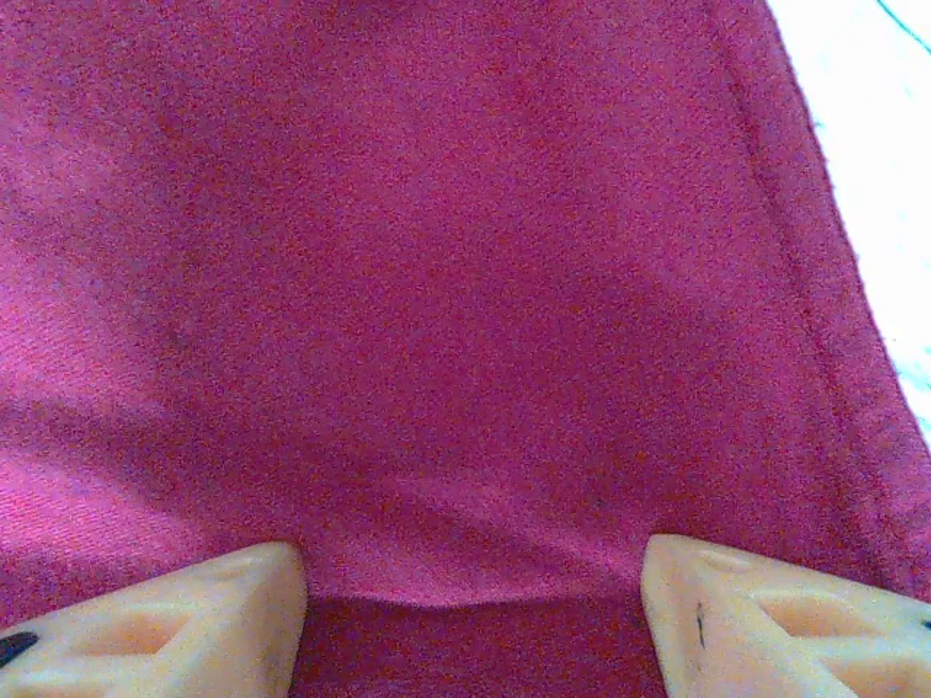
Check the wrist cam and decide if the hand goes up or down to aim at the shirt at pixel (480,438).
up
